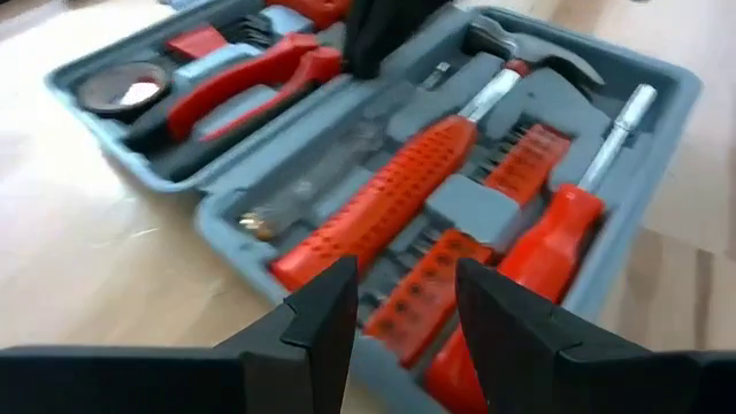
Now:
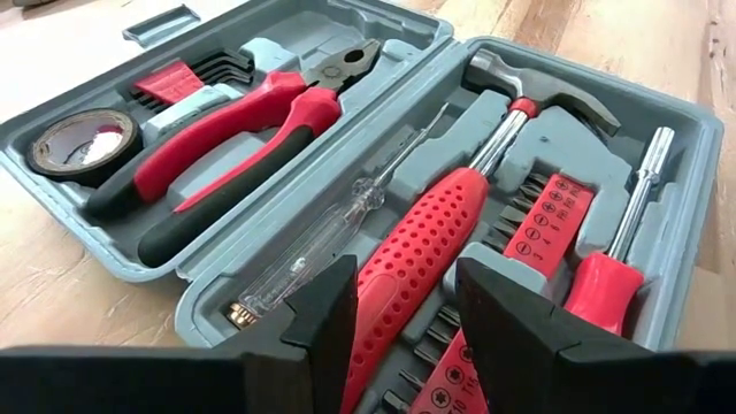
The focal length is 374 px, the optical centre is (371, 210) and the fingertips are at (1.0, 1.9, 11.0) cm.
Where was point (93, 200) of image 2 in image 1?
[132, 133]
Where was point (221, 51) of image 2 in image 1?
[243, 16]
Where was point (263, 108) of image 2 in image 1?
[279, 64]
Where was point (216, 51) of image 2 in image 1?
[239, 16]
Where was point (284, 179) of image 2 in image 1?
[293, 121]
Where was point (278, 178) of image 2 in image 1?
[288, 120]
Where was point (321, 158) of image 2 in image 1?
[326, 105]
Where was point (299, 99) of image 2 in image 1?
[310, 57]
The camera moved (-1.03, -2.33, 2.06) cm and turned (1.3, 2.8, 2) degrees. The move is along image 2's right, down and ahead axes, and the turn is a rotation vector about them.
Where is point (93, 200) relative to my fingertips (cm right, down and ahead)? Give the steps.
Same point in image 1: (132, 133)
Lens distortion: small
Corrected for the turn = (132, 133) rotated by (-1.3, -2.8, -2) degrees = (104, 148)
Shift in y = 148 - 200 = -52 px
Pixels from centre = 148 - 210 = -62 px
Depth = (focal length × move down - pixels from centre × move ahead) / shift = (374 × (-2.33) - (-62) × 2.06) / (-52) = (-871.42 - (-127.72)) / (-52) = -743.7 / (-52) = 14.3 cm
Right of the camera ≈ -10.8 cm
Down from the camera ≈ -0.4 cm
Offset = (right, down, depth) - fingertips = (-10.8, -0.4, 14.3) - (1.0, 1.9, 11.0) = (-11.8, -2.3, 3.3) cm
Between the fingers? no
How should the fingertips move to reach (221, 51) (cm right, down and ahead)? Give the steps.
Same point in image 1: (243, 16)
Lens distortion: small
Corrected for the turn = (243, 16) rotated by (-1.3, -2.8, -2) degrees = (217, 28)
Shift in y = 28 - 51 = -23 px
Pixels from centre = 28 - 210 = -182 px
Depth = (focal length × move down - pixels from centre × move ahead) / shift = (374 × (-2.33) - (-182) × 2.06) / (-23) = (-871.42 - (-374.92)) / (-23) = -496.5 / (-23) = 21.6 cm
Right of the camera = (x - centre x) × depth / focal length = (221 - 371) × 21.6 / 374 = -8.7 cm
Down from the camera = (y - centre y) × depth / focal length = (51 - 210) × 21.6 / 374 = -9.2 cm
Offset = (right, down, depth) - fingertips = (-8.7, -9.2, 21.6) - (1.0, 1.9, 11.0) = (-9.7, -11.1, 10.6) cm
Between the fingers? no
